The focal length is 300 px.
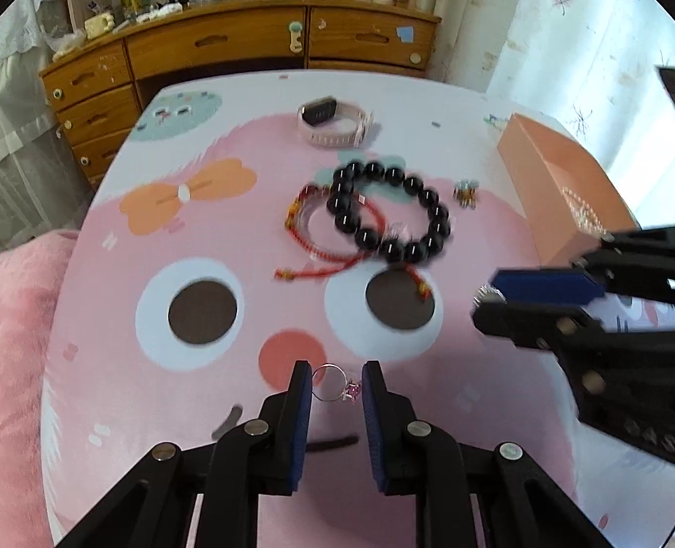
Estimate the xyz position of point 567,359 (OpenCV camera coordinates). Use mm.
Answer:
(79, 27, 79)

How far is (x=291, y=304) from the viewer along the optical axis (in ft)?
0.532

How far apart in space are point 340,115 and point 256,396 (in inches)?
10.12

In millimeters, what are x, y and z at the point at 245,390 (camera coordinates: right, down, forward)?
(-45, 56, 135)

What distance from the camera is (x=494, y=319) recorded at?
121 millimetres

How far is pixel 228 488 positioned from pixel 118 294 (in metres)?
0.157

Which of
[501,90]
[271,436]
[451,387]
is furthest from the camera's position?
[501,90]

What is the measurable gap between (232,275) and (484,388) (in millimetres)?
157

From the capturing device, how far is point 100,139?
2.299 feet

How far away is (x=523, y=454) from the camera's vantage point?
58mm

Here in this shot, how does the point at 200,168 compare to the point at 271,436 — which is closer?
the point at 271,436

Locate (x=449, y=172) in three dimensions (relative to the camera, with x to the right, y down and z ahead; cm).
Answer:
(9.8, -8.9, 24.2)

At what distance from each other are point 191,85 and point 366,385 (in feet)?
1.367

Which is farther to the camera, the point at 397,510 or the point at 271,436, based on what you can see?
the point at 397,510

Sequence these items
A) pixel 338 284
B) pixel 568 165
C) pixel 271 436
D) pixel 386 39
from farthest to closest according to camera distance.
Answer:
pixel 386 39
pixel 568 165
pixel 338 284
pixel 271 436

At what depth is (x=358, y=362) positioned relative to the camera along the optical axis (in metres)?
0.148

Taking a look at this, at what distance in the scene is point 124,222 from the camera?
0.184 meters

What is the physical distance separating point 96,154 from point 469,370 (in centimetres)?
117.5

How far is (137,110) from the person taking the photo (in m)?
0.669

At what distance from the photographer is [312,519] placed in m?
0.105

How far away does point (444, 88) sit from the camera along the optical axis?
0.361 meters

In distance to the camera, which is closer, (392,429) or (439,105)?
(392,429)

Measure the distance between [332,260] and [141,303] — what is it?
0.389ft
